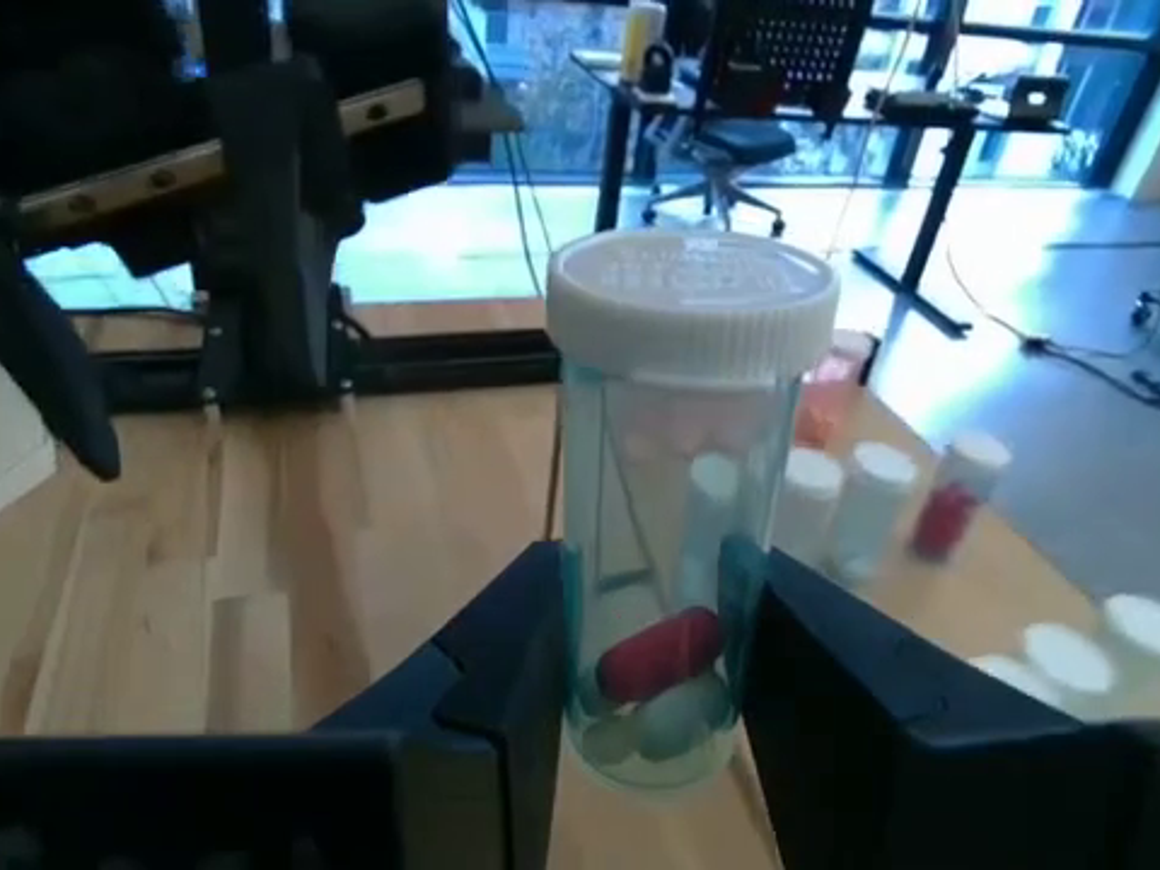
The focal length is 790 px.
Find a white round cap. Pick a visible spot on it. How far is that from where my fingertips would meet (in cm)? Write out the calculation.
Where the fingertips would meet: at (655, 568), depth: about 10.9 cm
White round cap: at (677, 303), depth: about 6.9 cm
Ahead = object depth - fingertip depth = 6.9 - 10.9 = -4.0 cm
Right of the fingertips: about -0.2 cm
Down from the fingertips: about -3.0 cm
Straight-line distance = sqrt(ahead^2 + right^2 + down^2) = sqrt((-4.0)^2 + (-0.2)^2 + (-3.0)^2) = 5.0 cm
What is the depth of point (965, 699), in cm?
6.3
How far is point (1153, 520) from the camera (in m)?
2.099
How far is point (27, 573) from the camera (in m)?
0.488
